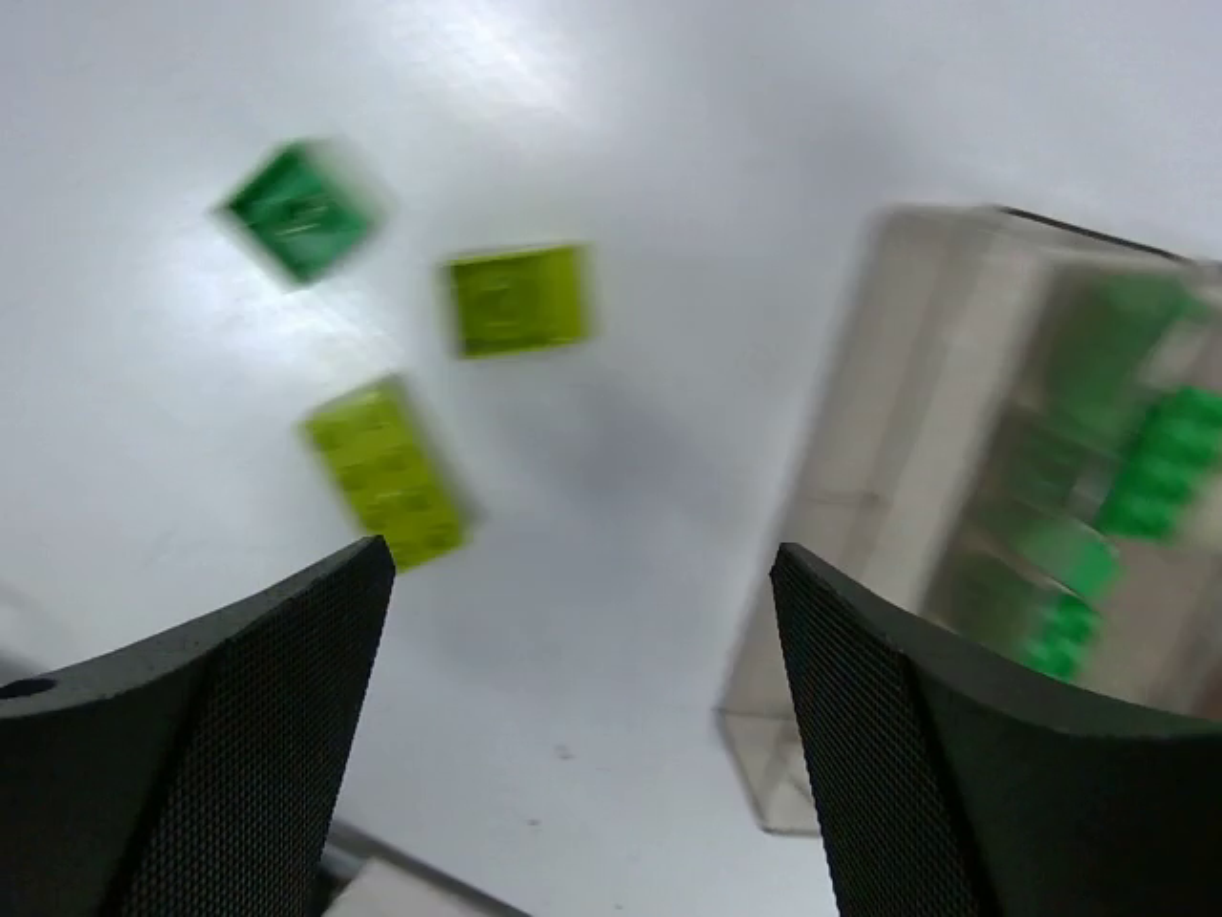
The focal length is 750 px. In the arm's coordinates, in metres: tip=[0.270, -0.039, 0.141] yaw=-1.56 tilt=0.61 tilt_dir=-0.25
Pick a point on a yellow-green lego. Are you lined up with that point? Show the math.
Yellow-green lego: pixel (367, 438)
Spot straight below the gripper: (529, 409)
Error right in the image ≈ -0.056 m
Error up in the image ≈ -0.004 m
Image right, in the arm's axes = (cos(yaw), sin(yaw)) = (cos(-1.56), sin(-1.56)) = (0.011, -1.000)
Image up, in the arm's axes = (-sin(yaw), cos(yaw)) = (1.000, 0.011)
Move = error right × image right + error up × image up = -0.056 × (0.011, -1.000) + (-0.004) × (1.000, 0.011) = (-0.005, 0.056) m
Goal = tip + move = (0.270, -0.039) + (-0.005, 0.056) = (0.265, 0.017) m
Distance to move = √((-0.005)² + 0.056²) = 0.056 m
Lined up (within 0.02 m)? 0.056 ≥ 0.02, so no
